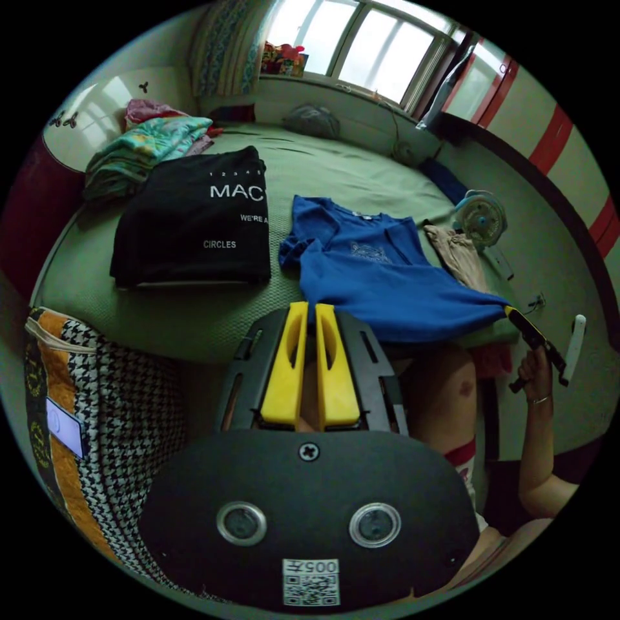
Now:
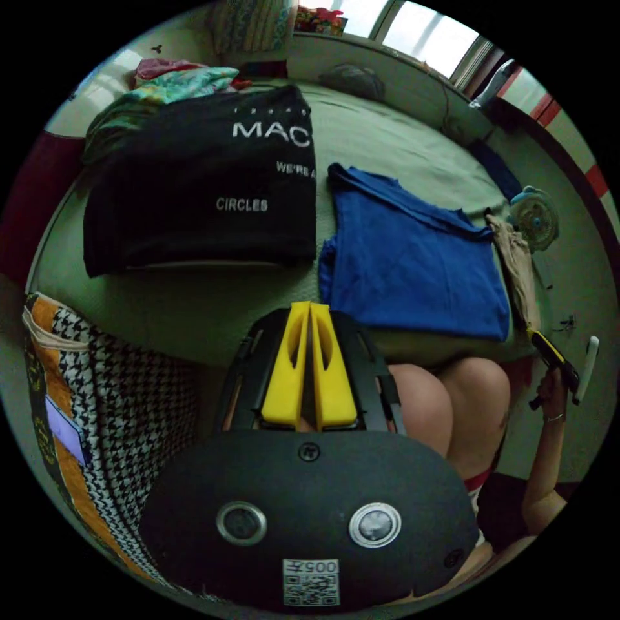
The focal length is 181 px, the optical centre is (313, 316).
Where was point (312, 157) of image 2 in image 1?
[265, 208]
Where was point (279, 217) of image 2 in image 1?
[244, 250]
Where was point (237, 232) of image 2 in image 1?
[217, 261]
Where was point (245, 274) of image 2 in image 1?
[223, 290]
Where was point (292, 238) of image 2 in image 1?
[253, 264]
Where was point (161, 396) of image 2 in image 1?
[154, 406]
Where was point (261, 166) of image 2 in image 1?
[230, 218]
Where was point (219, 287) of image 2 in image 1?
[206, 300]
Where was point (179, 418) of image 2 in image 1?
[170, 430]
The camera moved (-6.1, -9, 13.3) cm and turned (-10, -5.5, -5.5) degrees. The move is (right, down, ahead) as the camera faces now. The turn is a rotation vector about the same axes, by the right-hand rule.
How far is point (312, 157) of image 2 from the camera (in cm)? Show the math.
In image 1: (265, 208)
Lens distortion: too large to triangulate
Depth by eye ~ 28.2 cm
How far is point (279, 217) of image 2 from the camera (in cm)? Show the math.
In image 1: (244, 250)
Lens distortion: too large to triangulate
Depth by eye ~ 26.8 cm
